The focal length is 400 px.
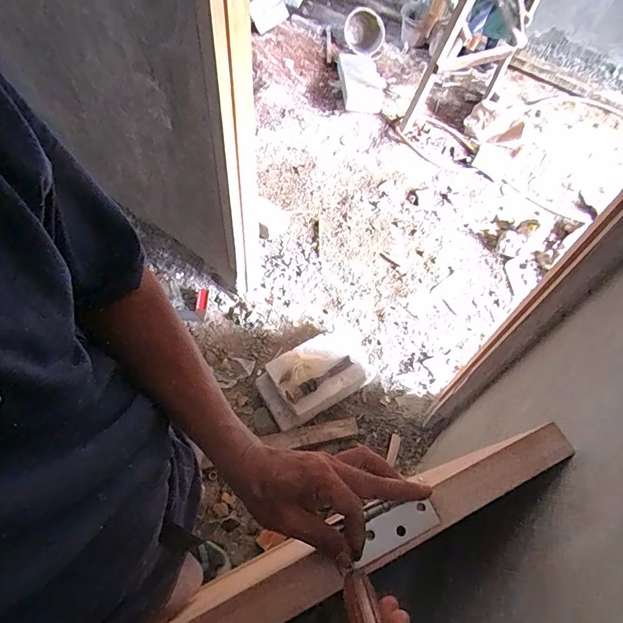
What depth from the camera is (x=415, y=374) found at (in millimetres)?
1377

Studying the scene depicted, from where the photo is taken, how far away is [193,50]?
0.836 meters

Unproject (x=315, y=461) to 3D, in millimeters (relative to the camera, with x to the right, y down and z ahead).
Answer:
(3, 131, 347)

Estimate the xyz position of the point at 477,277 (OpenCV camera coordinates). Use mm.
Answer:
(692, -143, 1660)

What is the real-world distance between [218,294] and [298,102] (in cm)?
114.8

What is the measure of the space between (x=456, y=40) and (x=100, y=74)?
1401 millimetres

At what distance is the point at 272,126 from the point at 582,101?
5.285 feet

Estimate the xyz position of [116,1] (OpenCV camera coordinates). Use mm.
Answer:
(-426, -675, 866)

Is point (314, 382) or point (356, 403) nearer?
point (314, 382)

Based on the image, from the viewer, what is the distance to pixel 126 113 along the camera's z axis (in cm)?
112.7

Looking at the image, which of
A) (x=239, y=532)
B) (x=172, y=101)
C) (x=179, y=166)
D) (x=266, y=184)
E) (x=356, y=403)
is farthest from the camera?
(x=266, y=184)

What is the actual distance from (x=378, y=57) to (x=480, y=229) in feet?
3.767

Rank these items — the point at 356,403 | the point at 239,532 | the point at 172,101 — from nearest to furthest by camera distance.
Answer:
1. the point at 239,532
2. the point at 172,101
3. the point at 356,403

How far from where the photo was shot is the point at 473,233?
176.6 centimetres

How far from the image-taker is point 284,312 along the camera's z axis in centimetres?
151.9

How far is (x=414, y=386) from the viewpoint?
135.8 centimetres

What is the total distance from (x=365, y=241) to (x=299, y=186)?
450mm

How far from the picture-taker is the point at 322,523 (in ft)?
1.120

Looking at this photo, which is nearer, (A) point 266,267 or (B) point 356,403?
(B) point 356,403

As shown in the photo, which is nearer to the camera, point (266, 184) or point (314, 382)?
point (314, 382)

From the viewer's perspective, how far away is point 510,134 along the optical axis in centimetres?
192.3

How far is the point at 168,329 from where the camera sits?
0.372m

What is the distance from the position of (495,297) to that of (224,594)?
1.528 m
